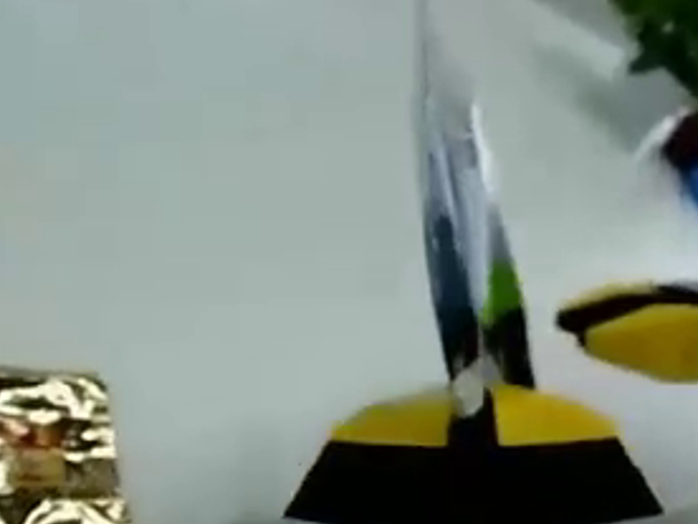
pixel of the white desk	x=49, y=92
the gold packet-the spot at pixel x=158, y=327 closer to camera	the gold packet
